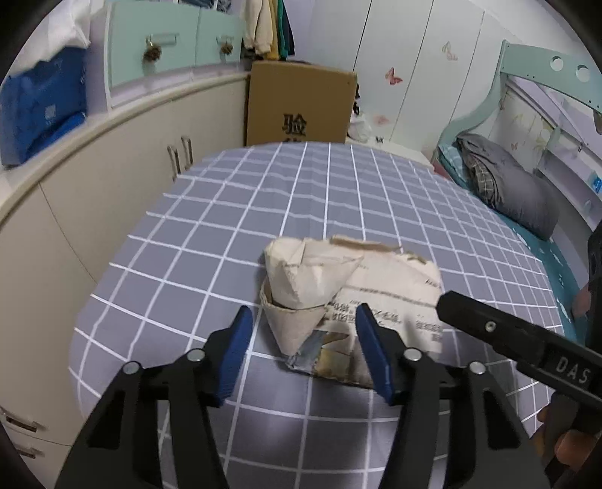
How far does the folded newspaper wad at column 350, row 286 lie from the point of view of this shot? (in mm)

153 millimetres

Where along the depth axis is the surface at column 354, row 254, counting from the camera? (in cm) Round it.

16 centimetres

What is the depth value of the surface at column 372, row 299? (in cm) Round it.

15 centimetres

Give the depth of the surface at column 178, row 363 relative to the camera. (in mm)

67 millimetres

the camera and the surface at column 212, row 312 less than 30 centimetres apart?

Yes

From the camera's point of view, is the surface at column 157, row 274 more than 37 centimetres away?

No

